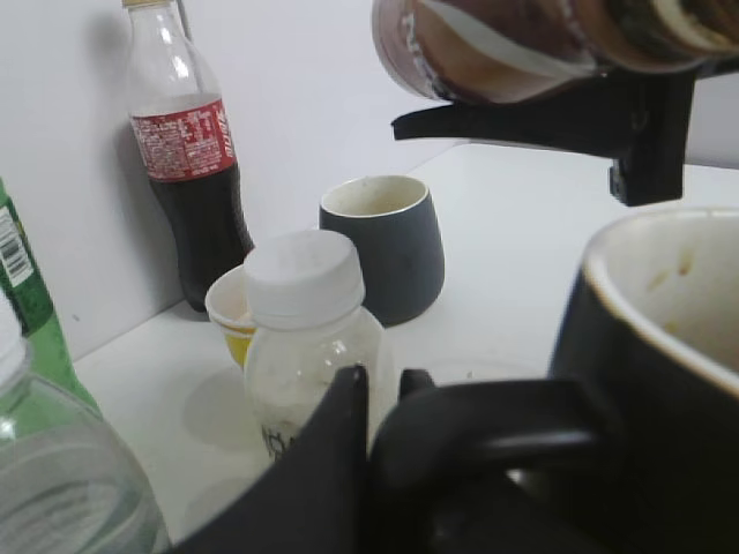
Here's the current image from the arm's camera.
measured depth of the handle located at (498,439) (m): 0.069
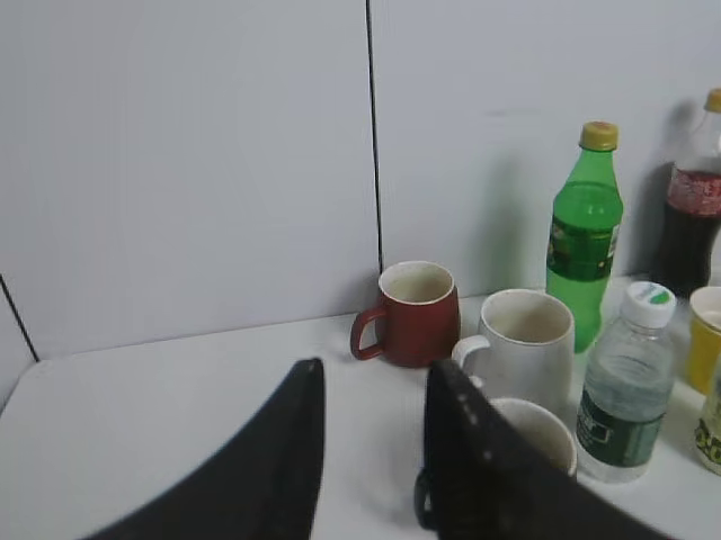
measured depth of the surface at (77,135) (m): 0.509
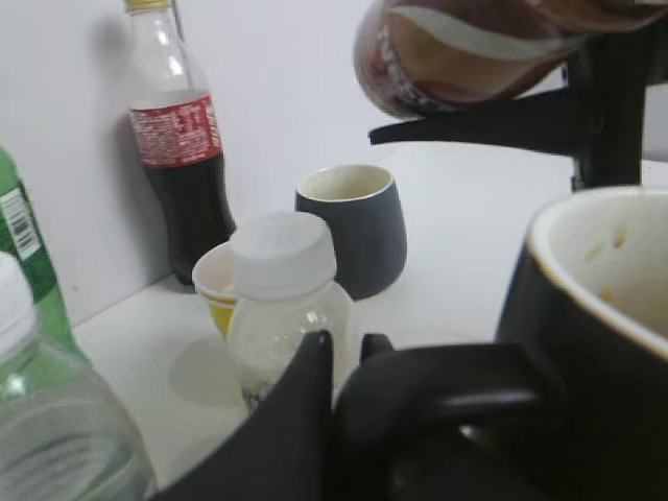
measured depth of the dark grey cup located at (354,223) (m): 0.371
